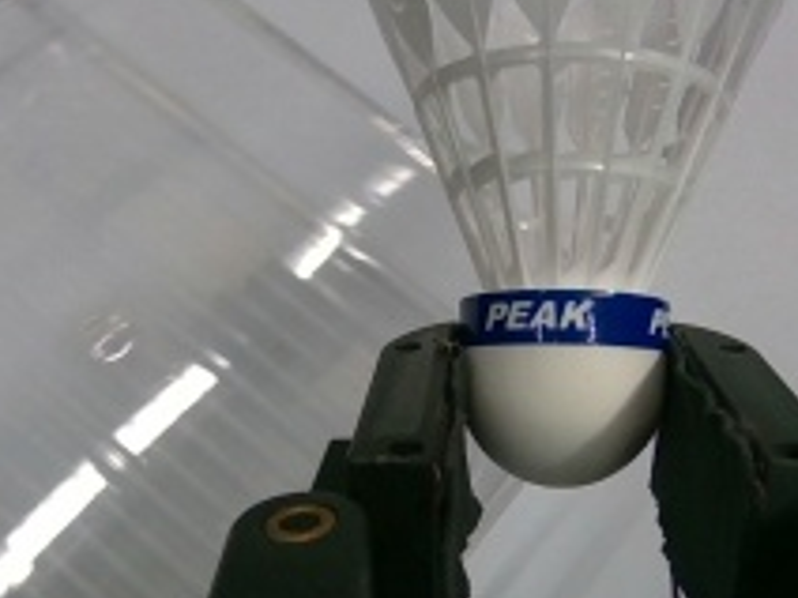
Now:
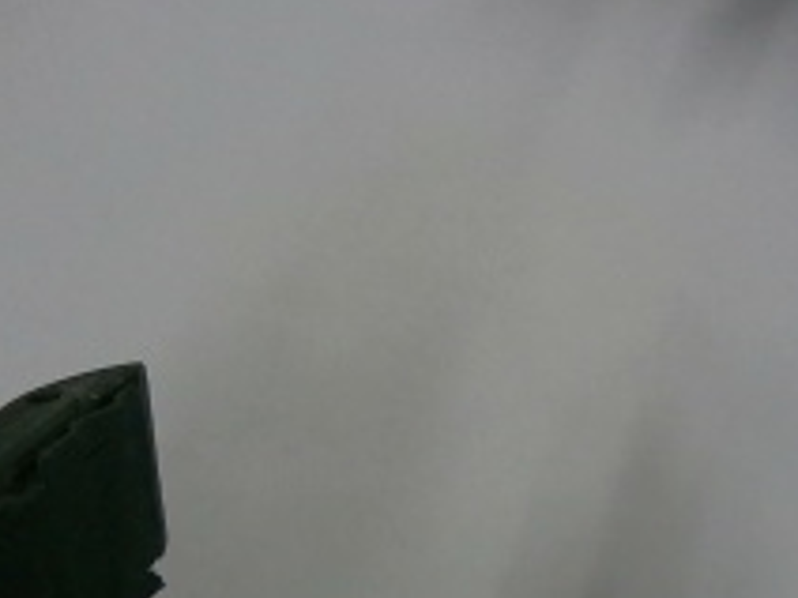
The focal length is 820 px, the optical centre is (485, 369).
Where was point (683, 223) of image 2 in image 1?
out of view
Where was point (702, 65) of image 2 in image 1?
out of view
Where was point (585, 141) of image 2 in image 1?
out of view
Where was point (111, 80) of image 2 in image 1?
out of view
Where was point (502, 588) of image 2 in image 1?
out of view
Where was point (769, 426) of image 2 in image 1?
out of view
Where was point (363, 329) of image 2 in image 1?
out of view
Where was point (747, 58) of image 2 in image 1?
out of view
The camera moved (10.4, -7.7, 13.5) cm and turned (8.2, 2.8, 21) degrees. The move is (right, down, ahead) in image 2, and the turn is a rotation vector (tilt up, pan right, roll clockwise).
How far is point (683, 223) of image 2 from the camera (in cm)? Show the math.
In image 1: out of view, so can't triangulate
Depth ≈ 21.8 cm
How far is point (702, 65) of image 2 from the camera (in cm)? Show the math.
In image 1: out of view, so can't triangulate
Depth ≈ 24.7 cm
